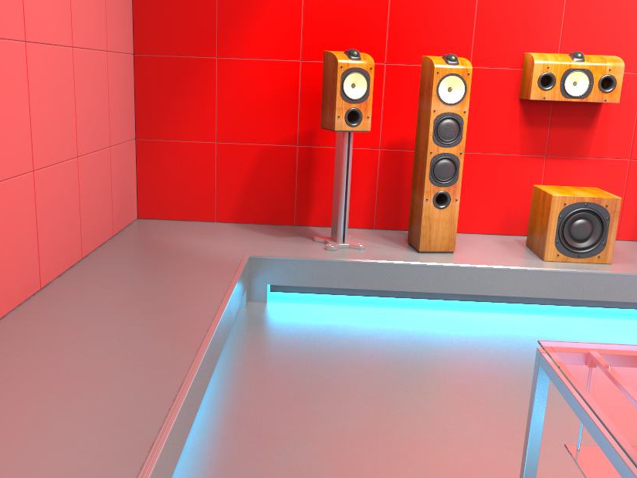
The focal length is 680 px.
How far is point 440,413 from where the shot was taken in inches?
97.5

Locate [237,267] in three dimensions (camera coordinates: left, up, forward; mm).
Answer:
(395, -139, 3320)

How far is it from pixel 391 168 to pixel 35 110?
2.17 m

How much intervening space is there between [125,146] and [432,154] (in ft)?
5.79

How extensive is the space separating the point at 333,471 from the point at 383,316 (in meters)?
1.46

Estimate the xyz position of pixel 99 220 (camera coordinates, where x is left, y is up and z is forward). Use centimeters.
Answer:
(115, 10, 359)

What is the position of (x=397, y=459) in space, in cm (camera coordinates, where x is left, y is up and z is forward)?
(-25, -70, 216)

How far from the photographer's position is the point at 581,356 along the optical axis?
1246 millimetres

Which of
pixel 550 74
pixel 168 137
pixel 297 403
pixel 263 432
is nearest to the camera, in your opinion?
pixel 263 432

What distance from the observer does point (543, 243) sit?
12.2ft

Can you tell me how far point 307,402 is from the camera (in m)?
2.51

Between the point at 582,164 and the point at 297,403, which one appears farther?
the point at 582,164

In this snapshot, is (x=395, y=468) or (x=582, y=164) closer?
(x=395, y=468)

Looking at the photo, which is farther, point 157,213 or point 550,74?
point 157,213

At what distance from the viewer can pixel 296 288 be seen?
3.78 m

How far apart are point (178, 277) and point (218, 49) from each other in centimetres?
161

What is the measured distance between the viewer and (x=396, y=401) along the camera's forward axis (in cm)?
256

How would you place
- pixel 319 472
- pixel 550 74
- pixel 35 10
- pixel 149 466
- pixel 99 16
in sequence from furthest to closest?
1. pixel 550 74
2. pixel 99 16
3. pixel 35 10
4. pixel 319 472
5. pixel 149 466

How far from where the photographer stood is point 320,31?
4040 millimetres

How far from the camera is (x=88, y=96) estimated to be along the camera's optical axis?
3340 millimetres

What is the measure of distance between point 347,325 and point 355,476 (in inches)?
51.3

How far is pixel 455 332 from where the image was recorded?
3.30 m

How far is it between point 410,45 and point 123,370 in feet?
8.93
